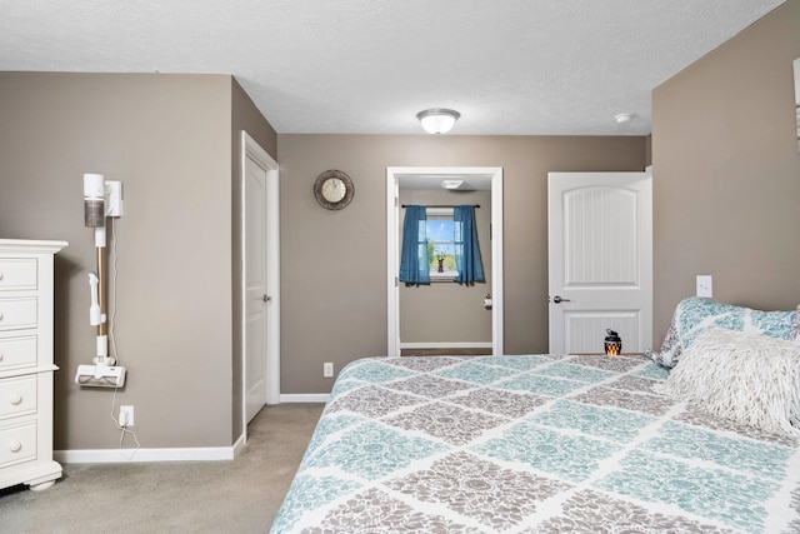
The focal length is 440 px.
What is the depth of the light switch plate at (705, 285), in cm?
240.2
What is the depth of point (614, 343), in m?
2.781
